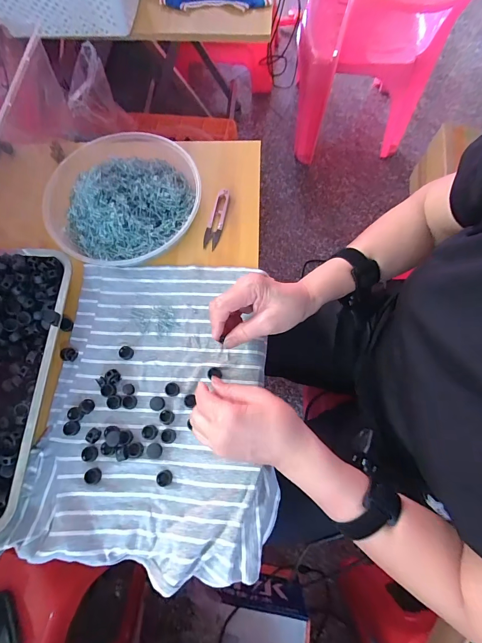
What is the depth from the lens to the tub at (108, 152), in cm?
46.4
